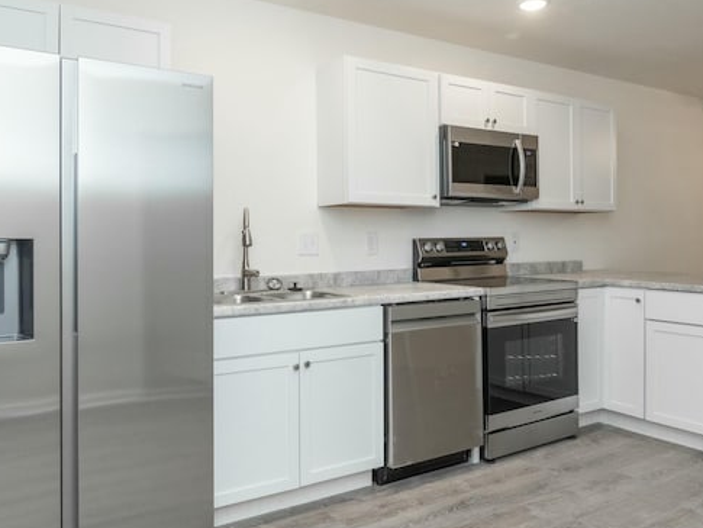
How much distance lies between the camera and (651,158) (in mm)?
4964

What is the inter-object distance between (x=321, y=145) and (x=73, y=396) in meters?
1.88

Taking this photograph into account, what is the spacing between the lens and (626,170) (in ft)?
15.7

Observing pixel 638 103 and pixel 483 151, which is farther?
pixel 638 103

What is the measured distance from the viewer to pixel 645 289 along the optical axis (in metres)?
3.45

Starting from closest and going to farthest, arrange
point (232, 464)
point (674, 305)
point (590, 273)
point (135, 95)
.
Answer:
point (135, 95), point (232, 464), point (674, 305), point (590, 273)

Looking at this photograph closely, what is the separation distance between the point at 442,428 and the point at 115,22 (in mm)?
2273

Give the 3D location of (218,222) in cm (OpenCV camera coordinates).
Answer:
(-66, -21, 299)

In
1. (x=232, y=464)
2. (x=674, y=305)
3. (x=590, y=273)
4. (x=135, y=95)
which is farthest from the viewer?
(x=590, y=273)

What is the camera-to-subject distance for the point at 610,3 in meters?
3.15

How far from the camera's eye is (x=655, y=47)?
3.90m

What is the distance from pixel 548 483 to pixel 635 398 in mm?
1028

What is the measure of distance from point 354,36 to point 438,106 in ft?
2.08

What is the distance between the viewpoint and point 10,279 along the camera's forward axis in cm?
184

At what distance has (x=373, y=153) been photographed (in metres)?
3.13

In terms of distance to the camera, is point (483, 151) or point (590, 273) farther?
point (590, 273)

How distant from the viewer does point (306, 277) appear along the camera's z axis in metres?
3.25

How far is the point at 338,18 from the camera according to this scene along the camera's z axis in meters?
3.36

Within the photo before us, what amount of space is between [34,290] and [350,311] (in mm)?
1277

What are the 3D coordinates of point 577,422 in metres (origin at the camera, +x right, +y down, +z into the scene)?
(1.32, 0.93, 3.51)

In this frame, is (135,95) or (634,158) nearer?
(135,95)

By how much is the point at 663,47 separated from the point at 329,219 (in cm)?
251

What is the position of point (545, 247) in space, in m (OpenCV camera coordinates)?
(1.40, -0.12, 4.33)
